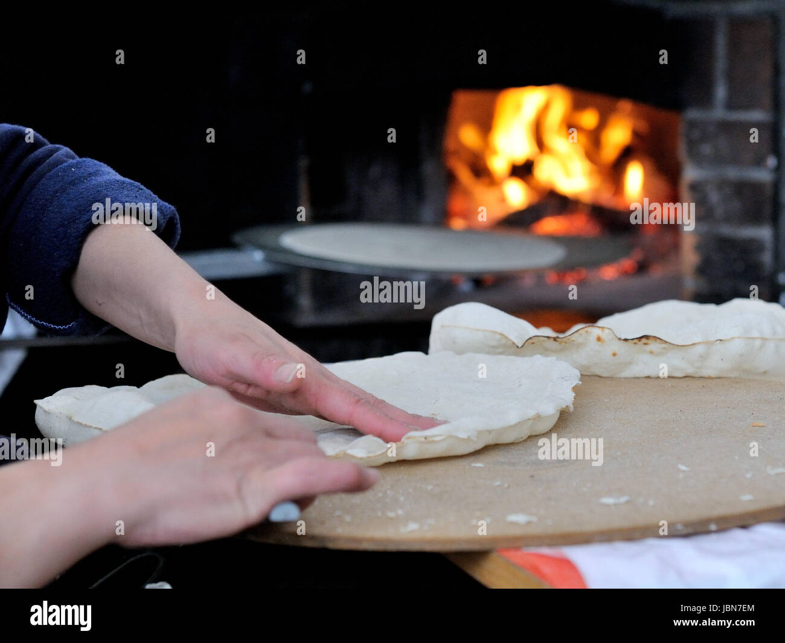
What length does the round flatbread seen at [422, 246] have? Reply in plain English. Measured end to end, the round flatbread seen at [422, 246] is approximately 0.31m.
